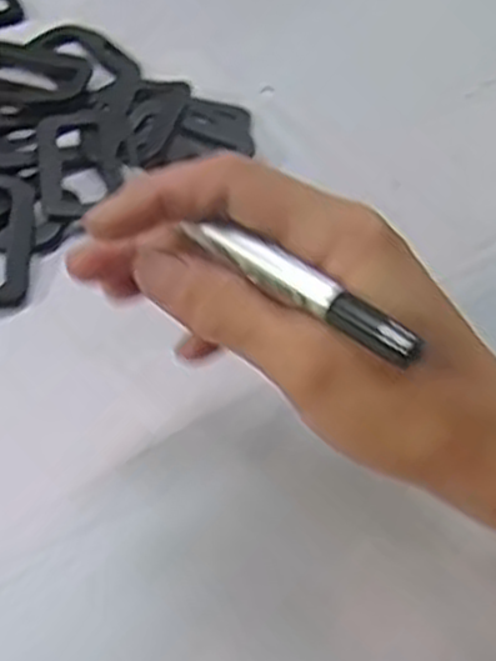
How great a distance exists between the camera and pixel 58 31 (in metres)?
0.479

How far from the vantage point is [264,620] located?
0.985 ft

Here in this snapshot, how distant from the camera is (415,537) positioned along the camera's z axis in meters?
0.315

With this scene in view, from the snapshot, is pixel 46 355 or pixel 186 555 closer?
pixel 186 555

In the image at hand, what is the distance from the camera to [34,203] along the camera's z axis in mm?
397

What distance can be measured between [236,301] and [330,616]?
108 millimetres

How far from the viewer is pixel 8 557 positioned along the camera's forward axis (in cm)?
31.0

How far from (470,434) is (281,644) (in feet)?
0.308

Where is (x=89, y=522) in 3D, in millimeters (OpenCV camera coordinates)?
(-51, 61, 316)

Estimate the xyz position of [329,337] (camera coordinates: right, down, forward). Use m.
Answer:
(0.021, 0.002, 0.250)

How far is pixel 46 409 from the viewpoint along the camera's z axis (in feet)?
1.130

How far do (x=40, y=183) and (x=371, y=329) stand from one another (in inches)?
8.27

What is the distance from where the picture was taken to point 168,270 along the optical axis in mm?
267

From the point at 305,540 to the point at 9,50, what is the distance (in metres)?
0.285

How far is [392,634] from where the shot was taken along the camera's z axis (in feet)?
0.986

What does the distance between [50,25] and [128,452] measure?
0.252m

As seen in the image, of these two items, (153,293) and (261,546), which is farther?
(261,546)

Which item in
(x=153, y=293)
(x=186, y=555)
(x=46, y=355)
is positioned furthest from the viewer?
(x=46, y=355)

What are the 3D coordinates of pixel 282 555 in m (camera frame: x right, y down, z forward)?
(0.011, 0.071, 0.313)

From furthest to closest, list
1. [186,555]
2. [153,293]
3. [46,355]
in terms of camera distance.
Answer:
[46,355] → [186,555] → [153,293]

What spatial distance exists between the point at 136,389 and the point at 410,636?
0.126 m

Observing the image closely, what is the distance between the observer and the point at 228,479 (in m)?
0.330

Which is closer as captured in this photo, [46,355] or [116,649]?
[116,649]
